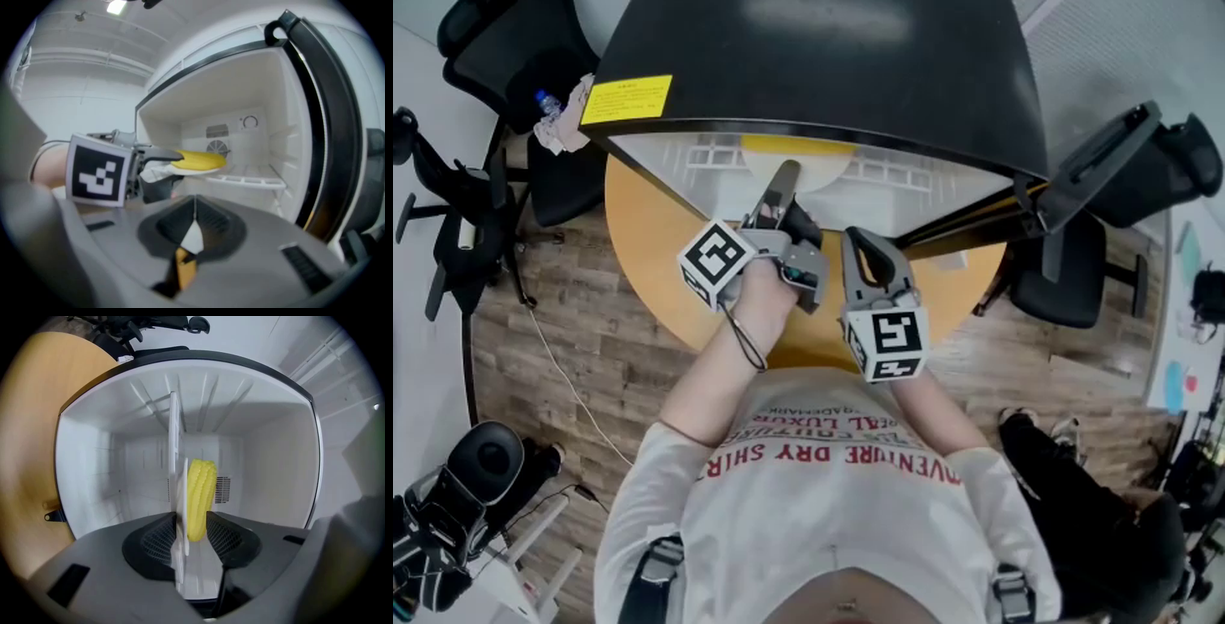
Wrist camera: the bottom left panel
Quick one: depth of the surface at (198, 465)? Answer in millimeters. 112 millimeters
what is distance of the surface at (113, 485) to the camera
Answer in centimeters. 20.0 centimeters
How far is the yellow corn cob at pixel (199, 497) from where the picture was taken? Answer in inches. 4.4 inches
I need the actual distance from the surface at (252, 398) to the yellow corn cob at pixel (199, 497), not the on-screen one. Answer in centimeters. 14.2 centimeters
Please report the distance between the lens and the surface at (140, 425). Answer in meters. 0.163 meters
